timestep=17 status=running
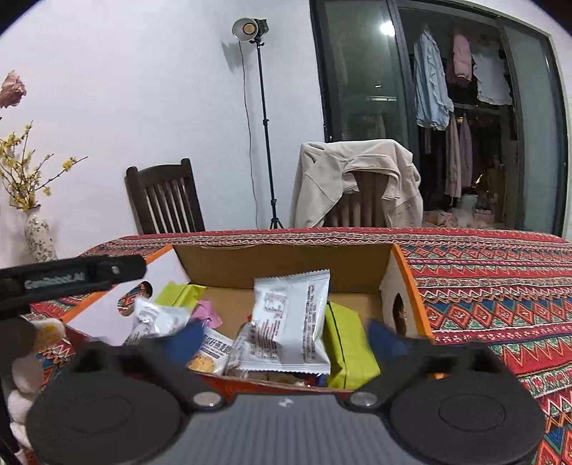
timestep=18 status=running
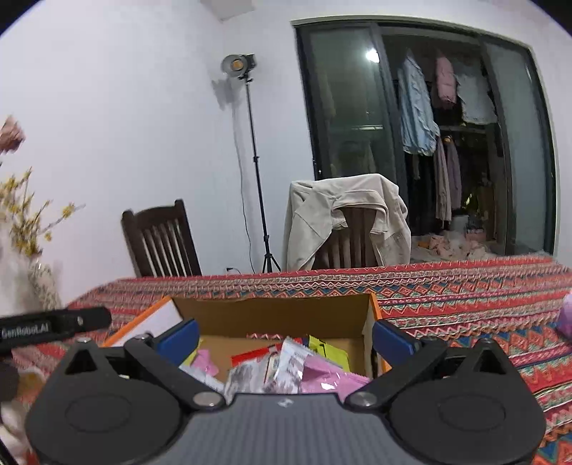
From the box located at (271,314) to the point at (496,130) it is 370.2 centimeters.
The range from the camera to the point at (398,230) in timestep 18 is 107.7 centimeters.
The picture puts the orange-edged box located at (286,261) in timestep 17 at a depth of 35.0 centimeters.
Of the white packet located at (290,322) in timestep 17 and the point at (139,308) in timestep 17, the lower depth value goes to the white packet located at (290,322) in timestep 17.
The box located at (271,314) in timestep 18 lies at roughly 38.2 centimeters from the camera.
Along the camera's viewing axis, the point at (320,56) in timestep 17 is 151.4 centimeters out.
